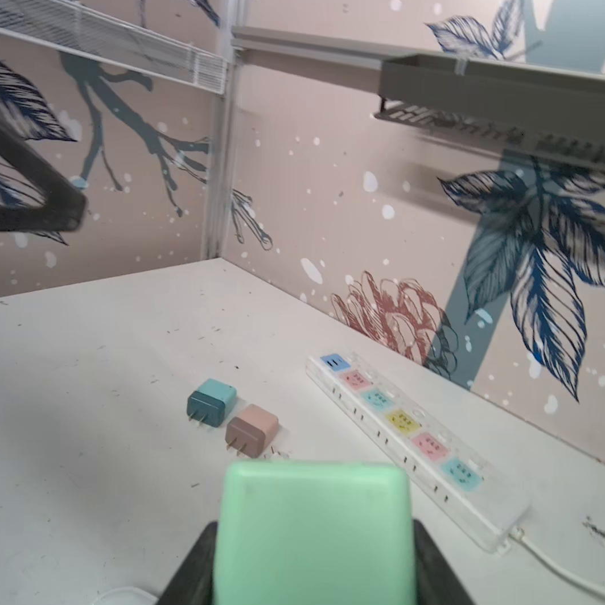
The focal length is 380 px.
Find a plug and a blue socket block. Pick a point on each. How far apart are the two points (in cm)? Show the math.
Plug: at (252, 429), depth ≈ 40.3 cm
Blue socket block: at (210, 400), depth ≈ 42.6 cm
Offset across the image ≈ 5.6 cm
Depth offset = 42.6 − 40.3 = 2.3 cm
Distance = √(offset across the image² + depth offset²) = √(5.6² + 2.3²) = 6.1 cm
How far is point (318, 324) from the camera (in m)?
0.704
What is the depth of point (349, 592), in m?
0.072
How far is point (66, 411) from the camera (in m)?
0.404
